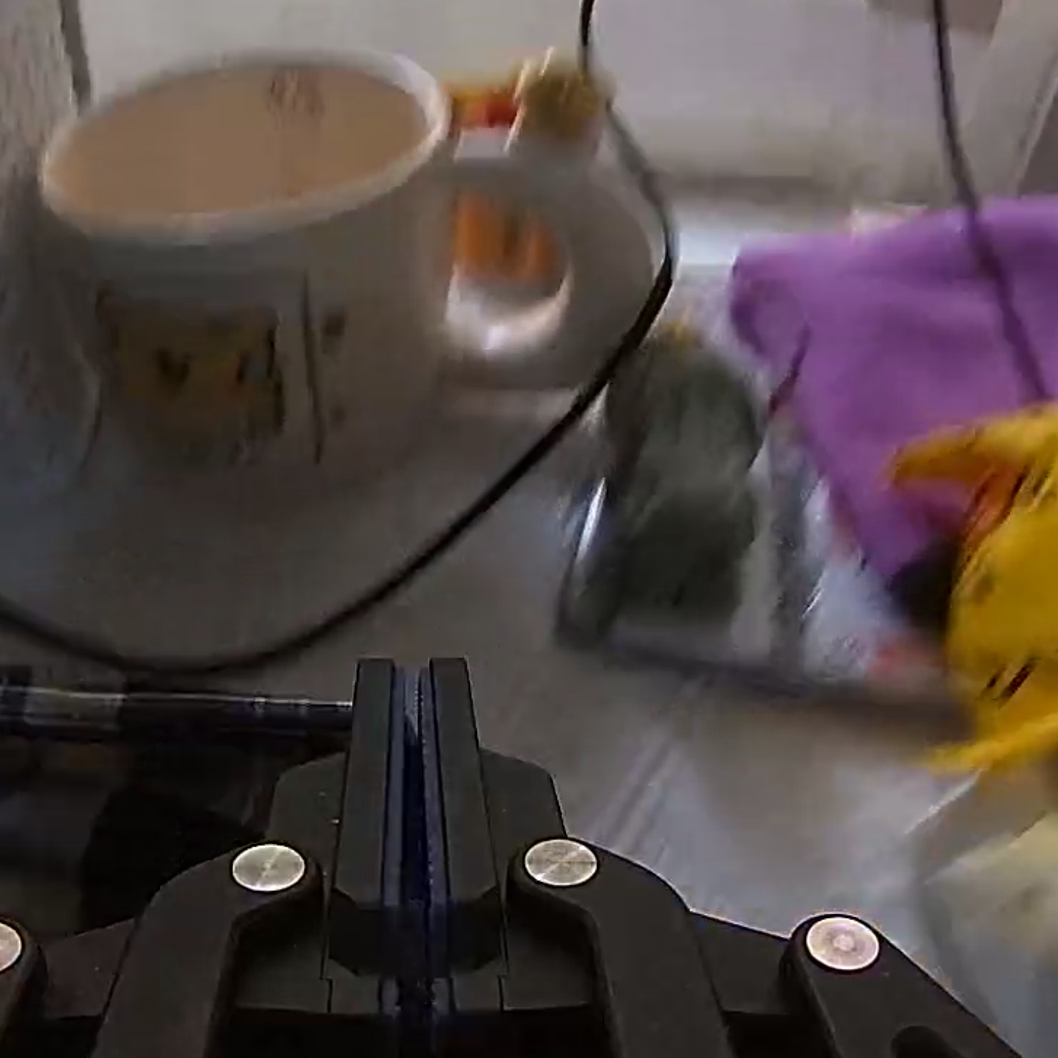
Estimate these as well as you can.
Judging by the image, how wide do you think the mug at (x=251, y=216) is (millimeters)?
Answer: Roughly 122 mm
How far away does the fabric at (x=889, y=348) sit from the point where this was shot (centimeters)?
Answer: Roughly 21.0 cm
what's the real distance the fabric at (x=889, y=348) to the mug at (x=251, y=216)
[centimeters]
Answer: Roughly 16.4 cm
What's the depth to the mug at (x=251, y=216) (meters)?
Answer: Roughly 0.165 m
